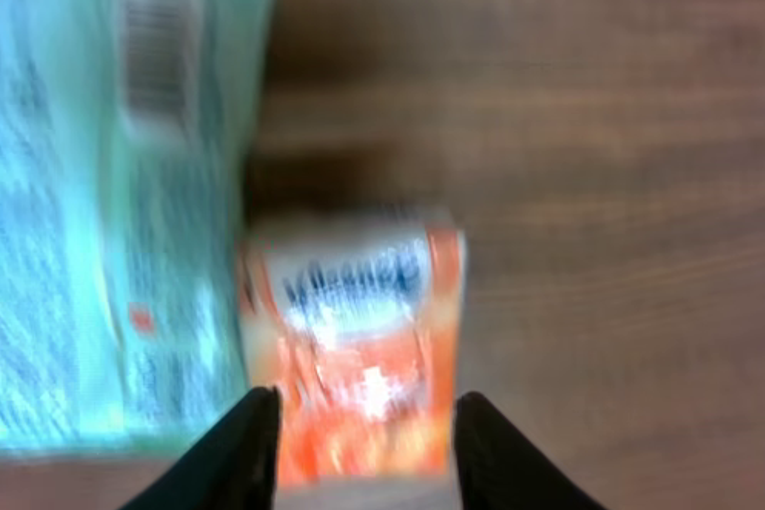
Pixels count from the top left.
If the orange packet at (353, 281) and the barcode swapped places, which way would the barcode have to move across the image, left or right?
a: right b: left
a
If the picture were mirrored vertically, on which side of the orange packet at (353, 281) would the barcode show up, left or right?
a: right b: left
b
